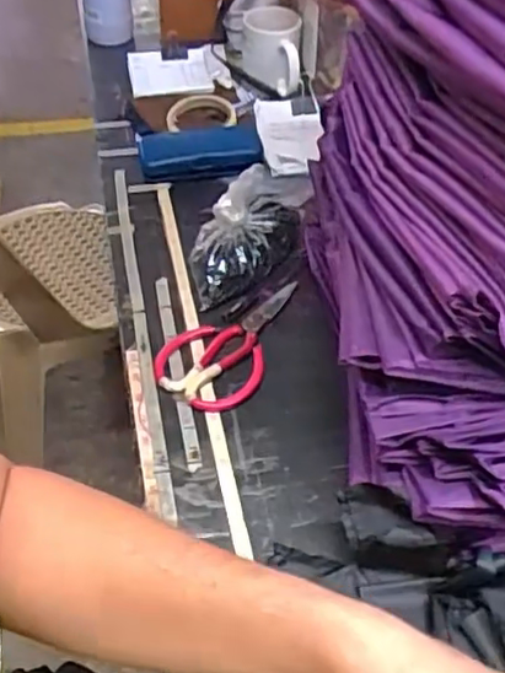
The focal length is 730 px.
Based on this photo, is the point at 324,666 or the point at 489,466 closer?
the point at 324,666

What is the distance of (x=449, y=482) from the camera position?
1.702 ft

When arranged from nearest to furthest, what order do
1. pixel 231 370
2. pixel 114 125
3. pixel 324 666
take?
pixel 324 666, pixel 231 370, pixel 114 125

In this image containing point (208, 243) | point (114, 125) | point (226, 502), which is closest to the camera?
point (226, 502)

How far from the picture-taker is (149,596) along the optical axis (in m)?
0.370

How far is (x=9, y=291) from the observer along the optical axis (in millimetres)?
1060

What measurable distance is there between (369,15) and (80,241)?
0.859m

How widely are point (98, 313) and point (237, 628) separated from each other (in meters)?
0.938

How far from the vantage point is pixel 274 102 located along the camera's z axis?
1035mm

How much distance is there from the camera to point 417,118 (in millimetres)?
602

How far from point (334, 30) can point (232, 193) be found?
36.9cm

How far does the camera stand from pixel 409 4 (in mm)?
579

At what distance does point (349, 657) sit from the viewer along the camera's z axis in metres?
0.316

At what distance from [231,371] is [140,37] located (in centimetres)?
73.1

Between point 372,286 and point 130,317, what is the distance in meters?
0.276

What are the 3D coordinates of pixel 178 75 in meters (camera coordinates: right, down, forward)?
(-0.114, -0.402, 1.128)

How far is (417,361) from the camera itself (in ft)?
1.724

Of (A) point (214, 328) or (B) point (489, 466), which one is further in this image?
(A) point (214, 328)

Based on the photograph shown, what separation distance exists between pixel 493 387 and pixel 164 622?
0.299m

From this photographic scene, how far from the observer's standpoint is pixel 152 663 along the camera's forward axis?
1.289 ft

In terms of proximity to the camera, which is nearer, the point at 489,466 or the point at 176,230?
the point at 489,466

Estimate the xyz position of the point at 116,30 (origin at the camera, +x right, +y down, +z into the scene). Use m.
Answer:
(-0.212, -0.476, 1.138)

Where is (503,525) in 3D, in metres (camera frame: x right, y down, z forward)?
(0.178, 0.134, 0.521)
